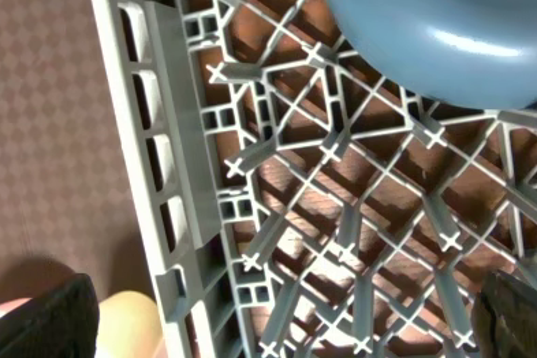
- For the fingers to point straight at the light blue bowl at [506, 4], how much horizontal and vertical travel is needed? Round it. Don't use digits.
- ten centimetres right / five centimetres up
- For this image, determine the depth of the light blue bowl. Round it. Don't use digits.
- nineteen centimetres
